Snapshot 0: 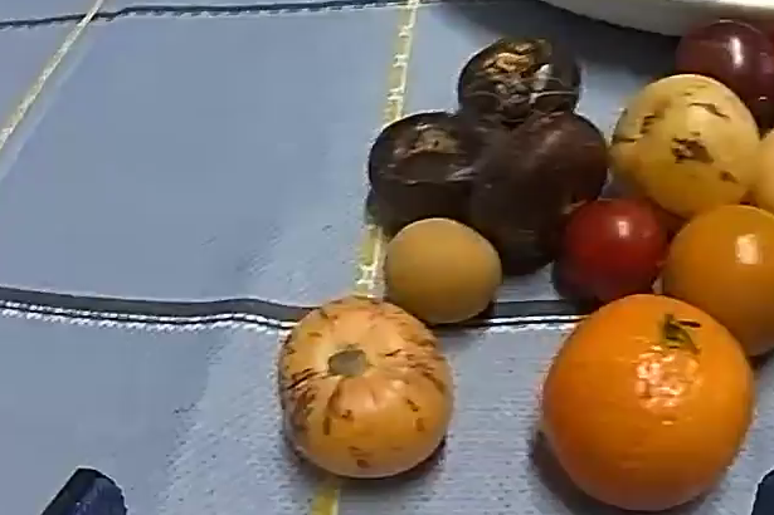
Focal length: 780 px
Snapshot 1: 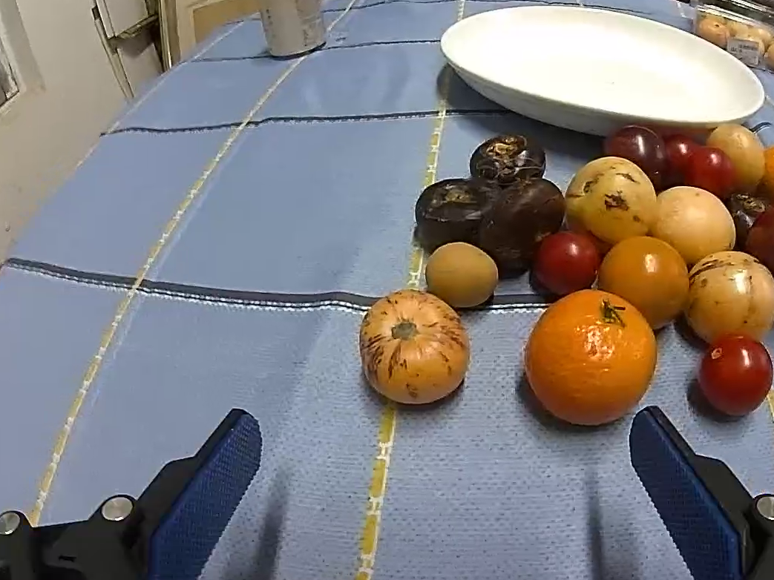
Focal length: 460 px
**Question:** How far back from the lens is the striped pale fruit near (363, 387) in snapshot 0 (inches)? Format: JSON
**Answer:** {"estimate_in": 6}

